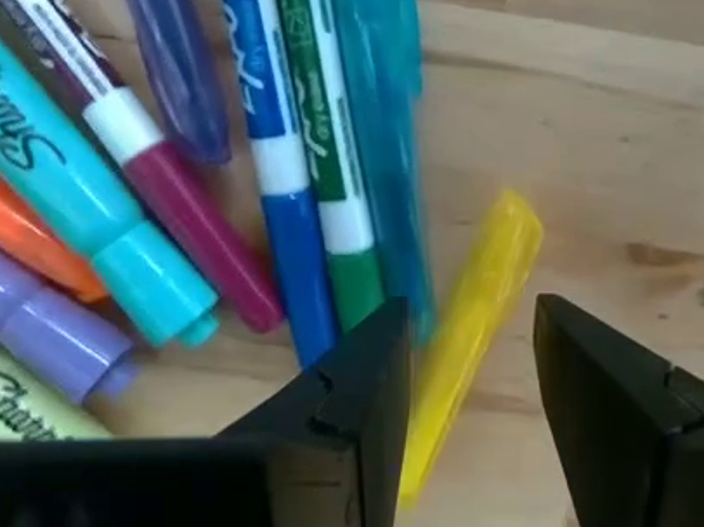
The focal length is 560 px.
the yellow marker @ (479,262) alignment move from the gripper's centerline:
0.2 cm to the right, 0.3 cm up
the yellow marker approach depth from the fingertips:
1.9 cm
